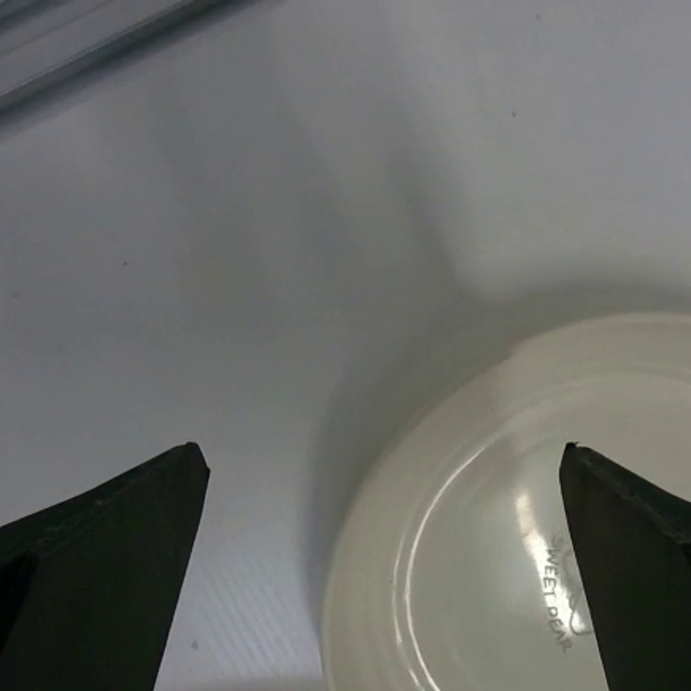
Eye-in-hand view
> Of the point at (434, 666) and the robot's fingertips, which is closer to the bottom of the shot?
The point at (434, 666)
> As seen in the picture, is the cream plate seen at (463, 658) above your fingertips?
No
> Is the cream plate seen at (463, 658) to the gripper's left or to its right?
Right
